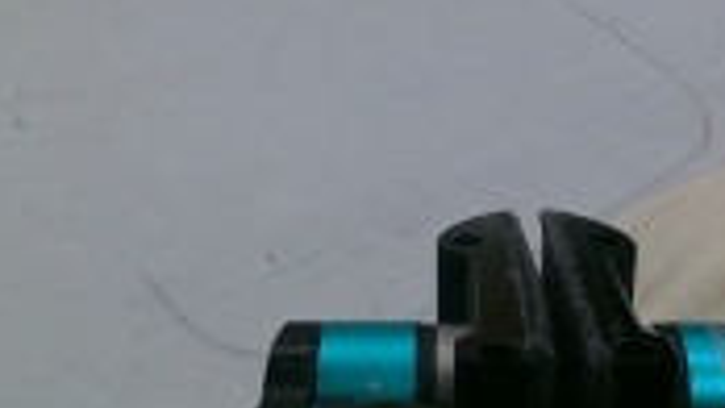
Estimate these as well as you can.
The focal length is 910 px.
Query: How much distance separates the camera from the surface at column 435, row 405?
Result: 8.0 centimetres.
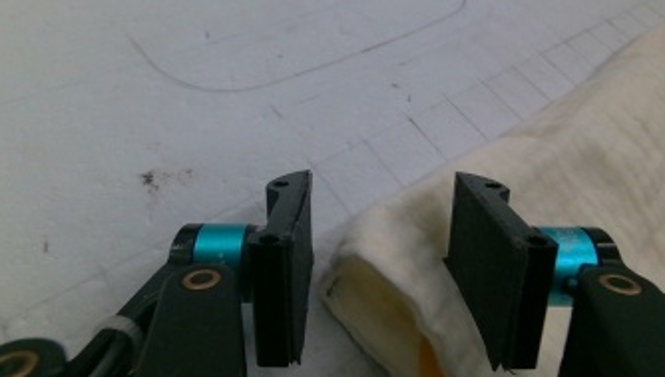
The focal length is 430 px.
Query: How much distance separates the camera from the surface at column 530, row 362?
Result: 7.3 centimetres.
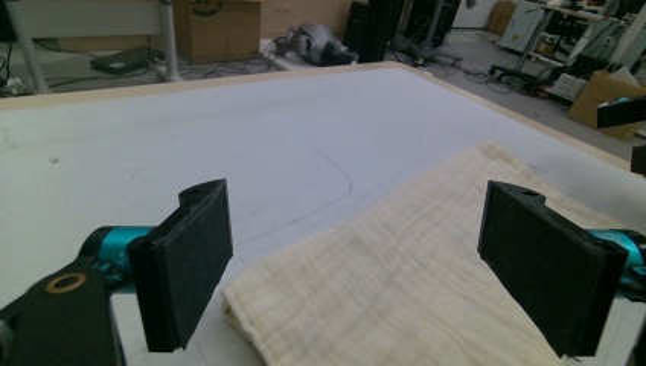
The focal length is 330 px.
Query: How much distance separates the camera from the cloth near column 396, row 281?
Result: 20.1 centimetres.
